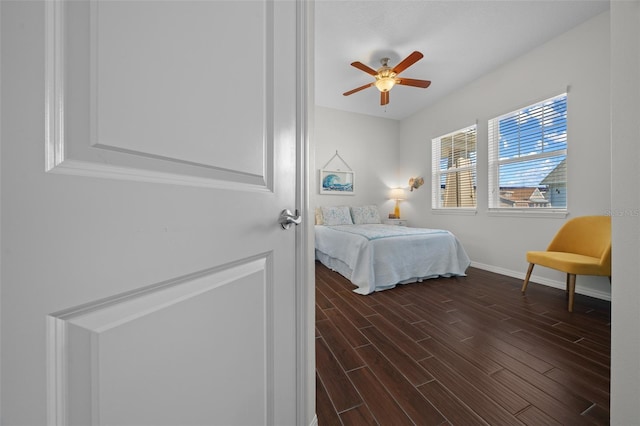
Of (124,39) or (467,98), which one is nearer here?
(124,39)

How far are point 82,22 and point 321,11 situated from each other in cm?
285

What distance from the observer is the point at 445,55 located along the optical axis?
3.16 metres

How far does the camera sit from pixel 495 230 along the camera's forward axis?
350 cm

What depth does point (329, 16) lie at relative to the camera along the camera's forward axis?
255 centimetres

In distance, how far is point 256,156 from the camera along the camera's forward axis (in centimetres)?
65

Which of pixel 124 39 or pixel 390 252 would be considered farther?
pixel 390 252

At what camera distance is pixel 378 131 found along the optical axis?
534 centimetres

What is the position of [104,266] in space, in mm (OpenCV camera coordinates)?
(-312, 77, 348)

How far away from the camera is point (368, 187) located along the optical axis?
209 inches

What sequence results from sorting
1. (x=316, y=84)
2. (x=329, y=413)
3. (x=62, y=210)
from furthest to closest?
1. (x=316, y=84)
2. (x=329, y=413)
3. (x=62, y=210)

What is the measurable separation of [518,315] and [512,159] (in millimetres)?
2228

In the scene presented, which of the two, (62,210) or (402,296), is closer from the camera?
(62,210)

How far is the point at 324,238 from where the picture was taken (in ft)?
12.8

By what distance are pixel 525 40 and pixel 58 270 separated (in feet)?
14.4

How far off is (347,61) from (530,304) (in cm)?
355

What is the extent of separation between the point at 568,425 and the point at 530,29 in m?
3.67

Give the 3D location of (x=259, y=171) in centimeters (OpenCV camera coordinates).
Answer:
(-17, -11, 66)

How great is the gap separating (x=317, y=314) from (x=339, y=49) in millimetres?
3143

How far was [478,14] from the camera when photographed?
2.50 metres

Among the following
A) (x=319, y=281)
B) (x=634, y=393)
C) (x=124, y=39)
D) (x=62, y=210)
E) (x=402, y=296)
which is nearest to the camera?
(x=62, y=210)

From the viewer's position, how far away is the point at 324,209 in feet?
14.7

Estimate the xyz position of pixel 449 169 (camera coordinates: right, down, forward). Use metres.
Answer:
(2.35, -0.79, 4.36)
